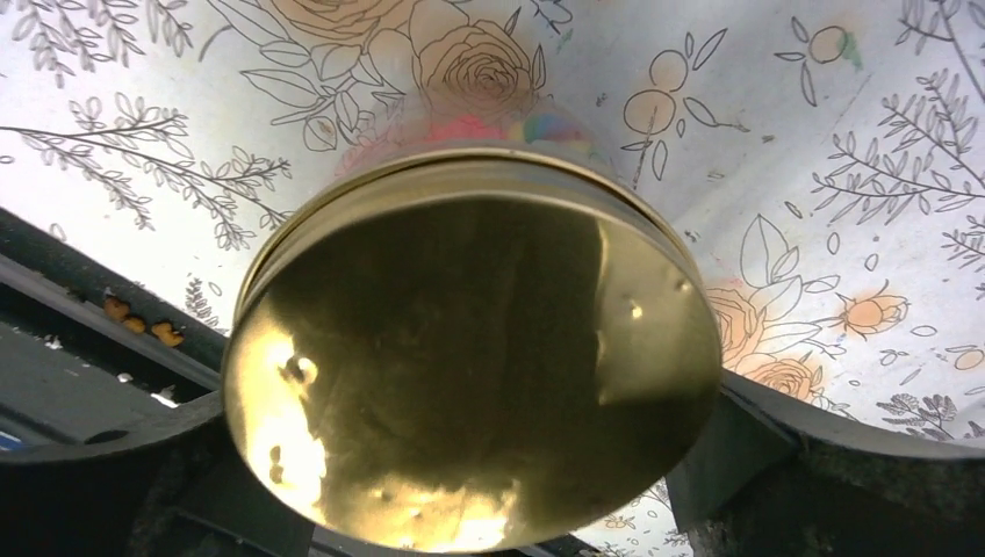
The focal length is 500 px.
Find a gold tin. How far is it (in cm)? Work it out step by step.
Position in the image: (473, 362)
Edge pixels: (223, 377), (713, 318)
Span in pixels = √((713 − 223)² + (377 − 318)²) = 494 px
Actual span ≈ 7.4 cm
Distance = focal length × actual span / span in pixels = 500 × 7.4 / 494 = 7.5 cm
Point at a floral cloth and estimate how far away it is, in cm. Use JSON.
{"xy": [781, 113], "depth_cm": 12.4}
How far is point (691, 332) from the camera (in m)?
0.077
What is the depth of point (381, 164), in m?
0.073
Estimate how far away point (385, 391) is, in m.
0.078
